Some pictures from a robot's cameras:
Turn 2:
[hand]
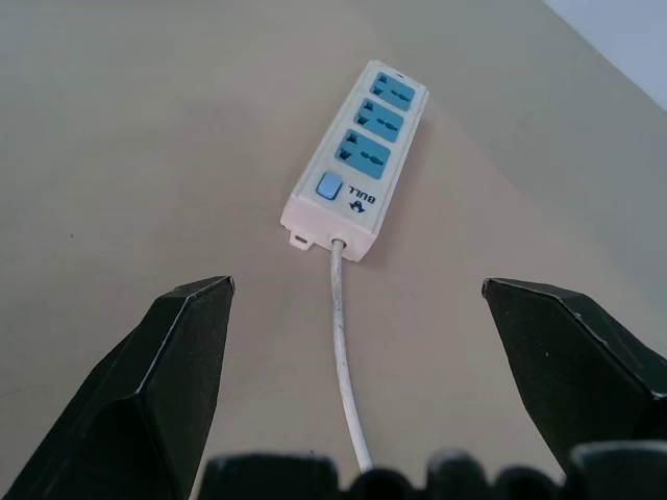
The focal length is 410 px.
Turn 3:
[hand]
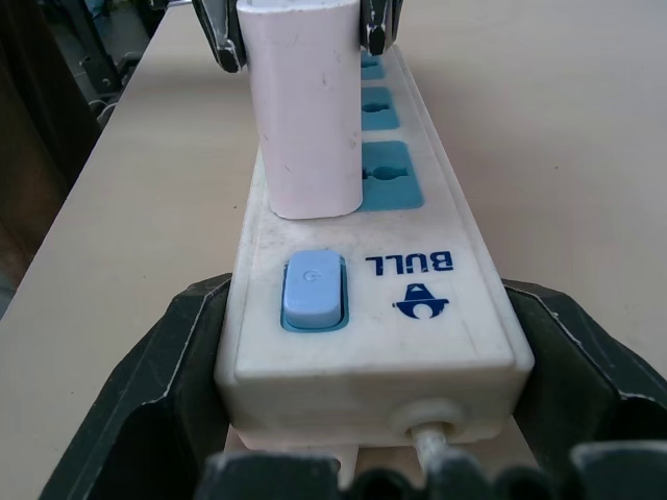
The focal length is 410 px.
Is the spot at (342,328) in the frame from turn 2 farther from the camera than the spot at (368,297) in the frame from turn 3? yep
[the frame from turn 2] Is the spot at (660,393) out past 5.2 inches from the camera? nope
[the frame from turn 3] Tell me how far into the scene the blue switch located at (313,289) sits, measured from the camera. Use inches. about 3.0 inches
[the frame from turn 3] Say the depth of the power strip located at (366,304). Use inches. about 3.1 inches
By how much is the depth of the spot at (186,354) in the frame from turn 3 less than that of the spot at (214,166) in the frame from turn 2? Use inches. 8.2 inches
